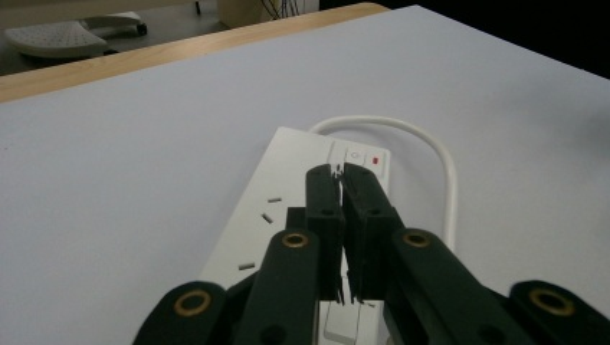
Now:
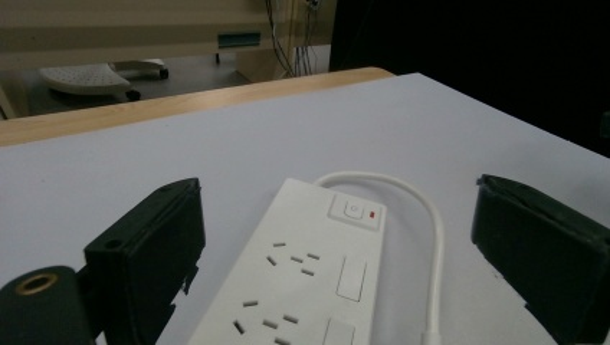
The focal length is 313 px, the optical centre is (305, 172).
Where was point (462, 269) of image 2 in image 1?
[474, 213]
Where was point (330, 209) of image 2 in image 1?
[328, 157]
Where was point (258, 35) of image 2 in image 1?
out of view
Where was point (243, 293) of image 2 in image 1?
[238, 256]
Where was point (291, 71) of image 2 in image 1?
[278, 16]
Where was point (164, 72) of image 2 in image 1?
[142, 28]
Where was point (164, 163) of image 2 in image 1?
[142, 120]
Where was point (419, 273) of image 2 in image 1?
[428, 220]
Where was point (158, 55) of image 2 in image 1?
[131, 7]
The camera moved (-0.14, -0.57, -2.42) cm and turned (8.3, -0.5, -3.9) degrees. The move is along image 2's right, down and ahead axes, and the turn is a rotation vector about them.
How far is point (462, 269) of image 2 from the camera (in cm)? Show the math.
Match in image 1: (474, 213)
Lens distortion: small
With the camera's turn undone = (474, 213) rotated by (-8.3, 0.5, 3.9) degrees = (478, 273)
Shift in x = 478 - 462 = 16 px
Pixels from centre = 478 - 305 = 173 px
Depth = (focal length × move right - pixels from centre × move ahead) / shift = (313 × (-0.14) - 173 × (-2.42)) / 16 = (-43.82 - (-418.66)) / 16 = 374.84 / 16 = 23.4 cm
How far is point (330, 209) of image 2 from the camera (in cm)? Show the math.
Match in image 1: (328, 157)
Lens distortion: small
With the camera's turn undone = (328, 157) rotated by (-8.3, 0.5, 3.9) degrees = (330, 204)
Shift in y = 204 - 209 = -5 px, too small to triangulate
Depth ≈ 23.3 cm
